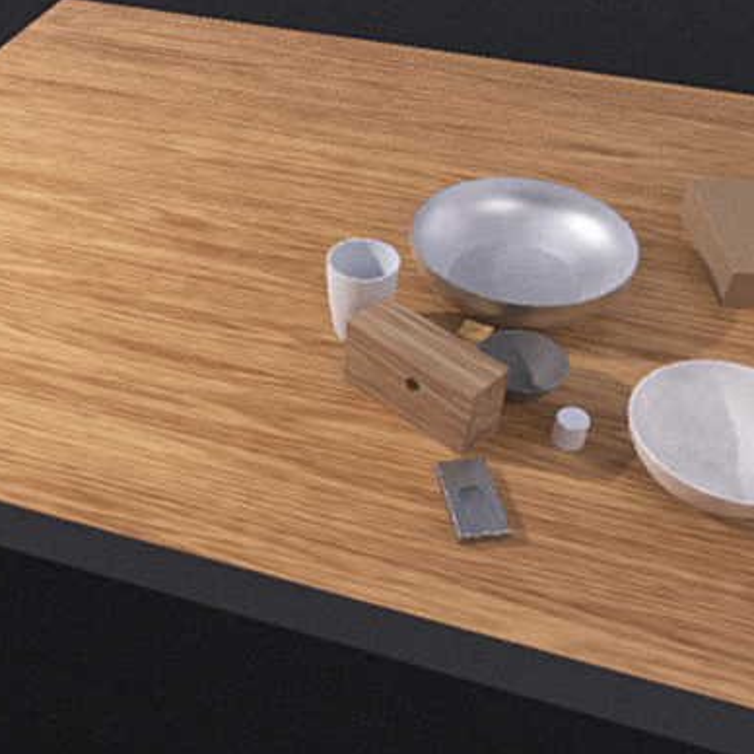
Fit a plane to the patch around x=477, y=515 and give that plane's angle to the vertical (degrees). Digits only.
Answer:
89
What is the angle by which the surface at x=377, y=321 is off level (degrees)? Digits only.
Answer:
0
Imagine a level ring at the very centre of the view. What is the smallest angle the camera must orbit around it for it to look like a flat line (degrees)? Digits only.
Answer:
42
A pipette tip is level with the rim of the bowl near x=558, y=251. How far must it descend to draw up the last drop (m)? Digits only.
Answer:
0.06
